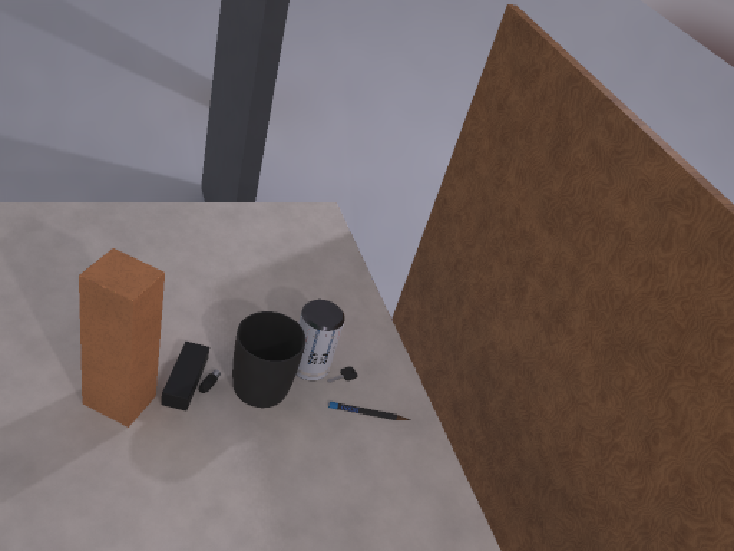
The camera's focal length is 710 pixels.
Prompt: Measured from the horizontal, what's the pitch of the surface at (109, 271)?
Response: About 0 deg

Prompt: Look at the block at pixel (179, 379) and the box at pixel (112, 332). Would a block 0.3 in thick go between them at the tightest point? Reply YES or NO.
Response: YES

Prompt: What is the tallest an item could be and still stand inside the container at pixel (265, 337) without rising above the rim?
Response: About 4.1 in

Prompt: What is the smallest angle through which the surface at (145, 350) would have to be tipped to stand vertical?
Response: About 0 deg

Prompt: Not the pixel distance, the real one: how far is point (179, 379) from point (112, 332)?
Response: About 7.0 in

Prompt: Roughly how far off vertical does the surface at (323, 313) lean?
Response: About 90 deg

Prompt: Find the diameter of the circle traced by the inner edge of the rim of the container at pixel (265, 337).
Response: About 3.7 in

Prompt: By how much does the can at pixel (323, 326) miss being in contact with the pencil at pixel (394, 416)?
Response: About 1.8 in

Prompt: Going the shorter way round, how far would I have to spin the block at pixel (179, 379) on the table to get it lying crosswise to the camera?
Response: About 83 deg

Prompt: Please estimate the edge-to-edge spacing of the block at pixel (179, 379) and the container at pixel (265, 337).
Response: About 1.7 in

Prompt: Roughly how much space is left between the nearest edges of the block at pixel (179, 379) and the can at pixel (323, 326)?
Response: About 5.0 in

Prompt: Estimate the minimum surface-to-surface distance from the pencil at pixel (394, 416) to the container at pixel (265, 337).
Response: About 2.5 in

